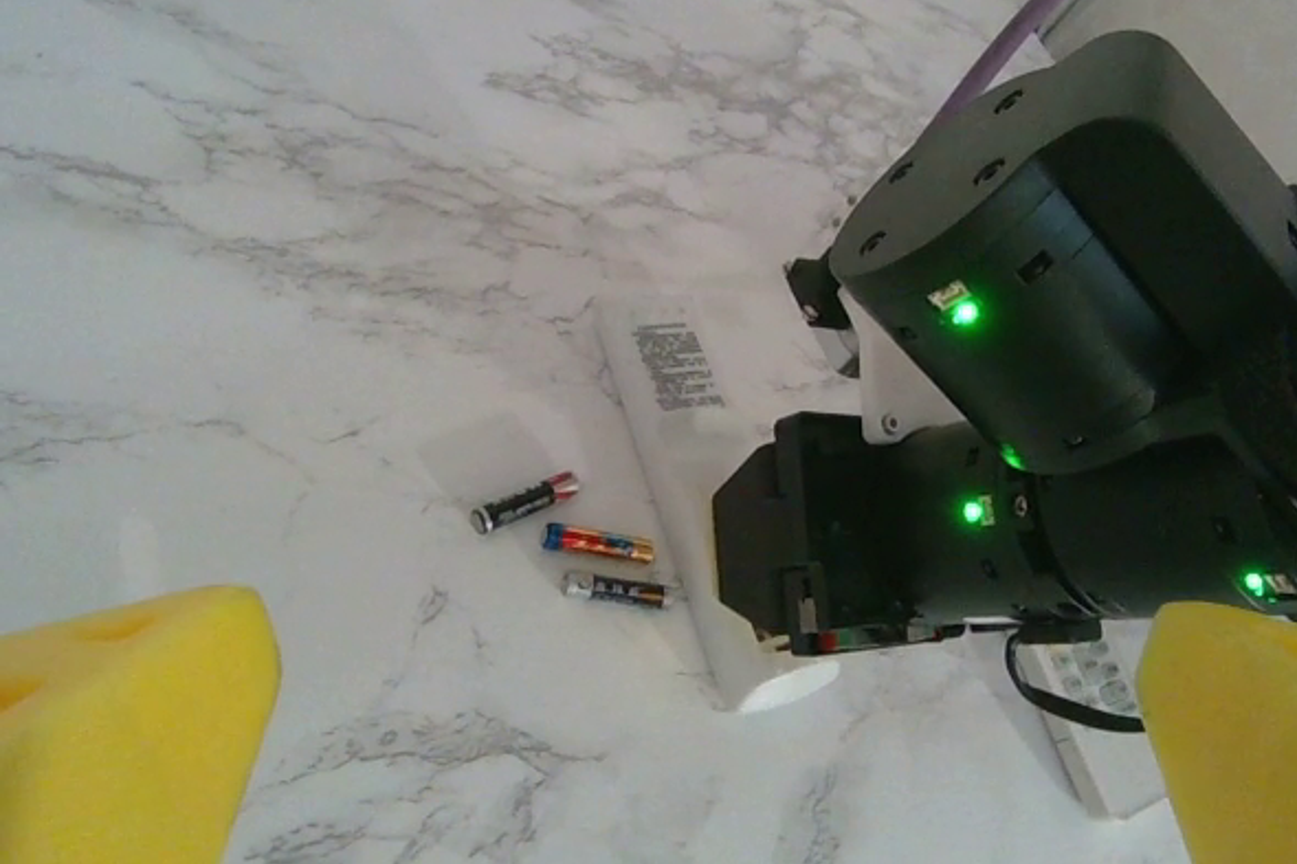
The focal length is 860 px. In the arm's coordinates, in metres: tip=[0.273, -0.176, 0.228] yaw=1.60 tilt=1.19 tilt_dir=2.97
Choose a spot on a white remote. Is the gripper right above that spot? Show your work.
White remote: at (1111, 766)
Where the gripper would land: (393, 852)
Error right in the picture ≈ 0.287 m
Error up in the picture ≈ 0.050 m
Picture right, in the arm's axes = (cos(yaw), sin(yaw)) = (cos(1.60), sin(1.60)) = (-0.029, 1.000)
Picture up, in the arm's axes = (-sin(yaw), cos(yaw)) = (-1.000, -0.029)
Move = error right * picture right + error up * picture up = 0.287 * (-0.029, 1.000) + 0.050 * (-1.000, -0.029) = (-0.058, 0.286) m
New position = tip + move = (0.273, -0.176) + (-0.058, 0.286) = (0.215, 0.110) m
Length of the move = sqrt((-0.058)^2 + 0.286^2) = 0.292 m
Lined up (within 0.02 m)? 0.292 >= 0.02, so no
